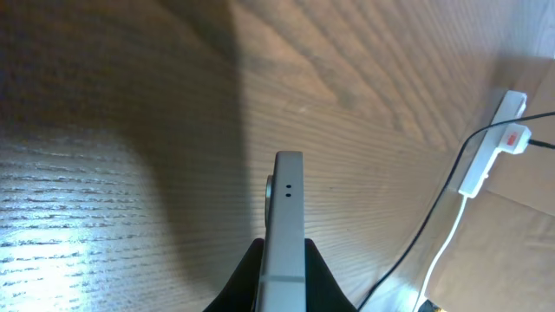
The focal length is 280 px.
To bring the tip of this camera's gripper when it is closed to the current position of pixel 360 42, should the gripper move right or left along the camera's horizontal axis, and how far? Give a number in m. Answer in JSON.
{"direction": "right", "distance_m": 0.047}

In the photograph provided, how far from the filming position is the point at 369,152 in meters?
0.222

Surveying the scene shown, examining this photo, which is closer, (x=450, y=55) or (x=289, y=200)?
(x=289, y=200)

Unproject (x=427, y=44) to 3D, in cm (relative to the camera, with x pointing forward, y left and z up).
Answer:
(22.1, -11.7, 8.8)

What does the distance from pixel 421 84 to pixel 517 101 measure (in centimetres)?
39.4

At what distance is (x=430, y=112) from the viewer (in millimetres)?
280

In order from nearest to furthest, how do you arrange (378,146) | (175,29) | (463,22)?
(175,29) < (378,146) < (463,22)

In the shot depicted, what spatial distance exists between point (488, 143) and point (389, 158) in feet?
1.262

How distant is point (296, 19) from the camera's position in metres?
0.124

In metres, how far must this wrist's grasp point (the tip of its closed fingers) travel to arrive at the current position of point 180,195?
0.049

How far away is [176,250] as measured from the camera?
127mm

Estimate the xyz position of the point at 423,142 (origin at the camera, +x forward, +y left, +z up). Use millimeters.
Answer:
(300, -153, 15)

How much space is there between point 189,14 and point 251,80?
1.41 inches

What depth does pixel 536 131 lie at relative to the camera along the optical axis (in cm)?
79.9

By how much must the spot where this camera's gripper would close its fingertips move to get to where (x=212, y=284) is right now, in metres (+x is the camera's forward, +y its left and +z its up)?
(0.058, 0.036, -0.036)

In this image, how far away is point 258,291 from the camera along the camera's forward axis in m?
0.064

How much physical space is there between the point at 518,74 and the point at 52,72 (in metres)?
0.695

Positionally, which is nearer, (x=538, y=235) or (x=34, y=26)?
(x=34, y=26)

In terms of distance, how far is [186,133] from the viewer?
0.109 meters

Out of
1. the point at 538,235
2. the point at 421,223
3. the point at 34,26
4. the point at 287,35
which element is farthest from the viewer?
the point at 538,235

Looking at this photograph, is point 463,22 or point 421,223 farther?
point 421,223

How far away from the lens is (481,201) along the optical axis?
2.805 feet

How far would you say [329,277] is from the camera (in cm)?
6.8

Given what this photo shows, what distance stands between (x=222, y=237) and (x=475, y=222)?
3.161 feet

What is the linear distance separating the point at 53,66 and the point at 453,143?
437 millimetres

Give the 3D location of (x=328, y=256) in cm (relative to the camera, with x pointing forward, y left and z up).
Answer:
(24.2, -4.2, -8.6)

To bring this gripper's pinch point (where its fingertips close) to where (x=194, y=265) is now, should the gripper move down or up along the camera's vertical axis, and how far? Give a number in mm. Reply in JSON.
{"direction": "down", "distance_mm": 20}
